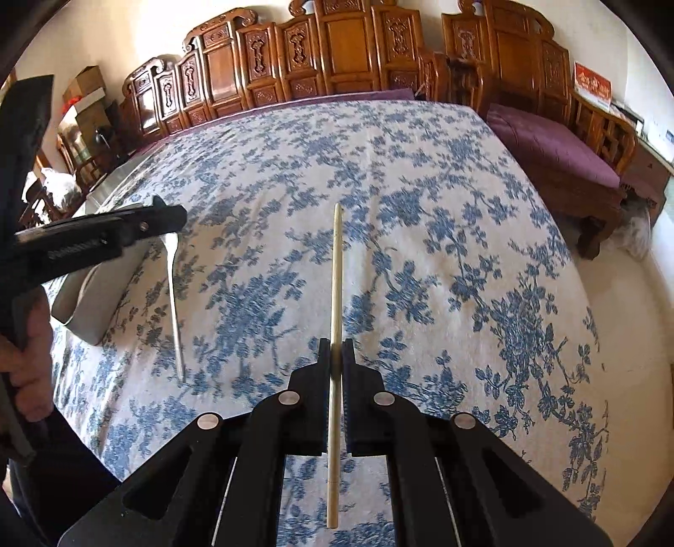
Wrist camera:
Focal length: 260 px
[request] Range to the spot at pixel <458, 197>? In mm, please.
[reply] Roughly 265 mm from the viewpoint.
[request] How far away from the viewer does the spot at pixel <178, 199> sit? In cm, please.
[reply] About 37.1 cm.
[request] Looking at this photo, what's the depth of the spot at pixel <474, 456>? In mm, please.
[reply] It's about 52 mm away.
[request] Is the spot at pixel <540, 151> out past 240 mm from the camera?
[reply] yes
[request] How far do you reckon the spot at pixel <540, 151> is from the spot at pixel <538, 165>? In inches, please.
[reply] Best guess: 1.9 in.
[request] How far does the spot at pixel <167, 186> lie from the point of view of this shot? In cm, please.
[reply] The camera is 41.7 cm from the spot at pixel <167, 186>.
